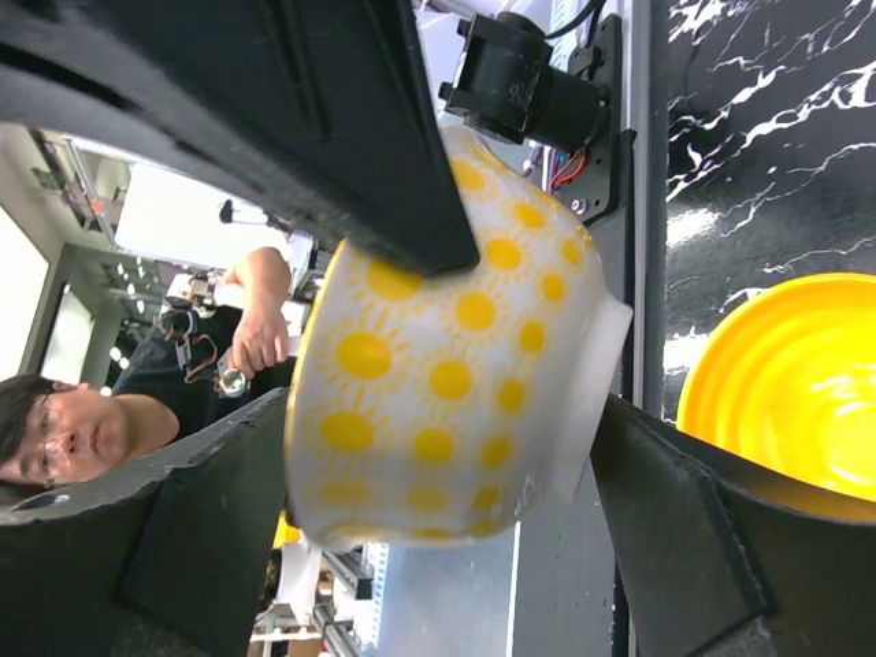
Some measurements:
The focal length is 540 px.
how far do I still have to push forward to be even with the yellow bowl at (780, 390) The approach depth from the fingertips to the yellow bowl at (780, 390) is about 2.3 in.
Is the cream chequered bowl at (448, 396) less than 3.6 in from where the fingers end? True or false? True
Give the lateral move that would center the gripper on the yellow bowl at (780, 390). Taken left-right from the claw, the yellow bowl at (780, 390) is located 6.3 in right.
